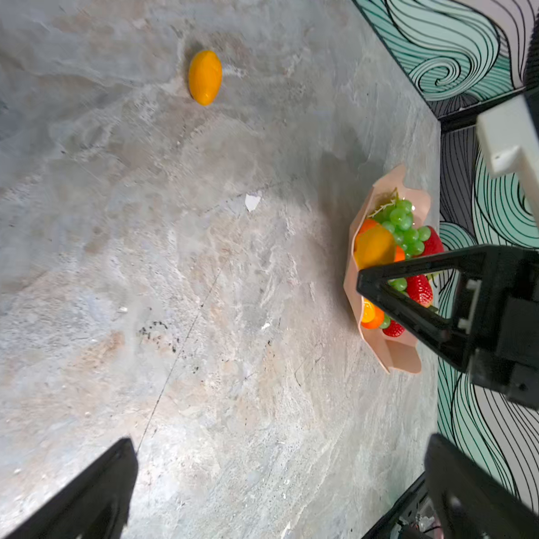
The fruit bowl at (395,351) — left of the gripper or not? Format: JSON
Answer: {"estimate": false}
